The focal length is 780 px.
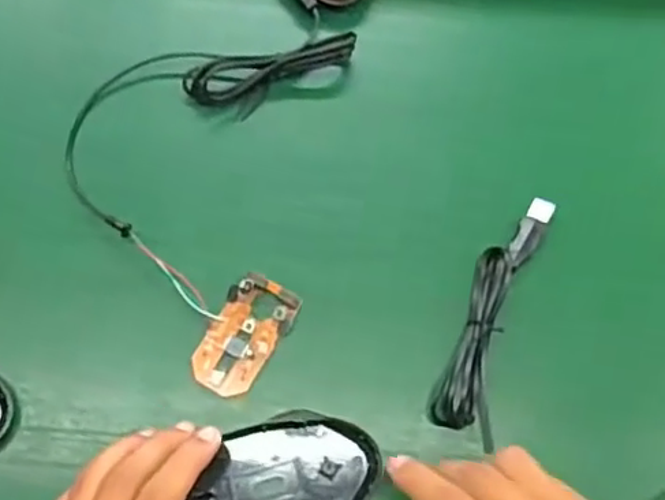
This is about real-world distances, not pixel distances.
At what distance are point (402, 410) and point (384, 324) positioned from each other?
52 millimetres

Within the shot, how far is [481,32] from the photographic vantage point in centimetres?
72.5

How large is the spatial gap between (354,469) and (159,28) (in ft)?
1.23

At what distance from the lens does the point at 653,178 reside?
725 millimetres

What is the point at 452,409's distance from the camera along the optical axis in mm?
413

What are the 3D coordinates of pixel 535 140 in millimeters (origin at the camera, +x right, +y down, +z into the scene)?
(193, -104, 756)

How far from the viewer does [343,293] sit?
457 millimetres

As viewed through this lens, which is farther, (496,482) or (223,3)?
(223,3)

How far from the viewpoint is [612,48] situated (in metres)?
0.71

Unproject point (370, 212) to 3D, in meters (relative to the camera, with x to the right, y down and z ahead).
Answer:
(0.023, -0.022, 0.471)

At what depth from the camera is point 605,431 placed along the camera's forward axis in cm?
73.9

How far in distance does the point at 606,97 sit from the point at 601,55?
0.04 meters

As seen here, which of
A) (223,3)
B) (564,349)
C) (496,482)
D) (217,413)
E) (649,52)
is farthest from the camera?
(564,349)

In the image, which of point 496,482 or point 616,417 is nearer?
point 496,482

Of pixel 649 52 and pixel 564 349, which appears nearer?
pixel 649 52

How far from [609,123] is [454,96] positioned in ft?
0.47

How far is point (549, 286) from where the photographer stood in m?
0.78

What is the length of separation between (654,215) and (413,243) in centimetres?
36.1

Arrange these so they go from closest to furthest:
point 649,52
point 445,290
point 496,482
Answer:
point 496,482 → point 445,290 → point 649,52

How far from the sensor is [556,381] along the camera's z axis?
0.77 metres

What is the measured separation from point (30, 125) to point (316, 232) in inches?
11.15

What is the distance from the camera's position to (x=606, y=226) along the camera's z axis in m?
0.75

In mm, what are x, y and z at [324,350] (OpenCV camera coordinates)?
(-5, 58, 444)
